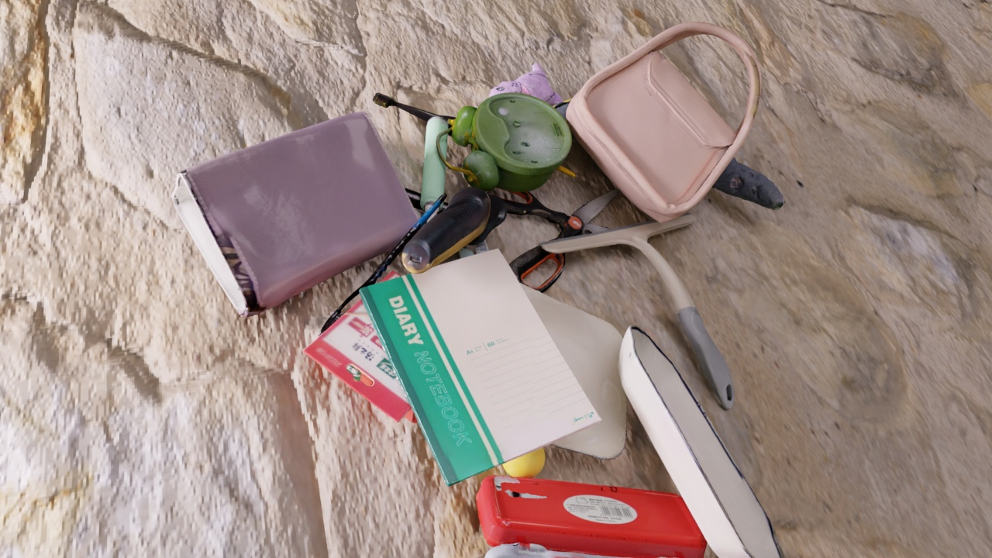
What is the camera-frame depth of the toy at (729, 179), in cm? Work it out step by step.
Opposite edges: (565, 101), (783, 206)
True size across the line of sight ≈ 31.4 cm
Size in the image = sqrt((783 - 565)^2 + (206 - 101)^2) = 242 px
Focal length ≈ 710 px
Distance = focal length * true size / size in the image = 710 * 31.4 / 242 = 92.1 cm
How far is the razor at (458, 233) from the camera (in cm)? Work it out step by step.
Opposite edges: (408, 272), (492, 195)
True size across the line of sight ≈ 11.6 cm
Size in the image = sqrt((492 - 408)^2 + (272 - 195)^2) = 114 px
Distance = focal length * true size / size in the image = 710 * 11.6 / 114 = 72.2 cm
